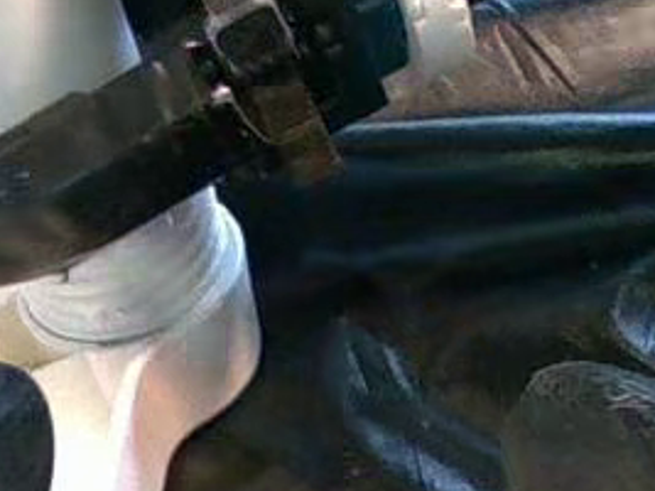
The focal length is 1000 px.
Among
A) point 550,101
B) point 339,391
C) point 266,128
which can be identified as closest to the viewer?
point 266,128

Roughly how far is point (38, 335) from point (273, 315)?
5.5cm

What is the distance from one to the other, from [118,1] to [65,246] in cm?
5.3

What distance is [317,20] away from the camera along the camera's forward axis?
161mm

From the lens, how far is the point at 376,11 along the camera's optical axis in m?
0.160

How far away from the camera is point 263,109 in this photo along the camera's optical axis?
0.156m

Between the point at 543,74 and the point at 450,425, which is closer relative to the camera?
the point at 450,425

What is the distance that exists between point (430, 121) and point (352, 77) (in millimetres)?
111

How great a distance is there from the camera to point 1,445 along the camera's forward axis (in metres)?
0.085

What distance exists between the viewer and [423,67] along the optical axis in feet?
0.557

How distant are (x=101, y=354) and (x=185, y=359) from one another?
0.017 m

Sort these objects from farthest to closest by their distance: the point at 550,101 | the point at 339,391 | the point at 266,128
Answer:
1. the point at 550,101
2. the point at 339,391
3. the point at 266,128

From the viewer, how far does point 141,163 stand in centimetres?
15.9

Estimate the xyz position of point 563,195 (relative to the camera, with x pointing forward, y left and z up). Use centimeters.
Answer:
(24.7, -5.5, 1.2)

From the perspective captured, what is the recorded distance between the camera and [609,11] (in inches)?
11.89

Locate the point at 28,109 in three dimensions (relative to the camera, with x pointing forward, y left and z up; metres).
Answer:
(0.185, 0.057, 0.026)

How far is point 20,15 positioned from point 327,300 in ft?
0.311

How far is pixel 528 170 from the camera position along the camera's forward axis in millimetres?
255

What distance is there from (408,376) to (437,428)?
0.015 m

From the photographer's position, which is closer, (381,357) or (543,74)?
(381,357)

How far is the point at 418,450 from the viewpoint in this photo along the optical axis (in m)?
0.200

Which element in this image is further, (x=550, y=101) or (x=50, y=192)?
(x=550, y=101)

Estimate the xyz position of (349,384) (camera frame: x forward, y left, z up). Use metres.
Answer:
(0.214, -0.004, -0.030)
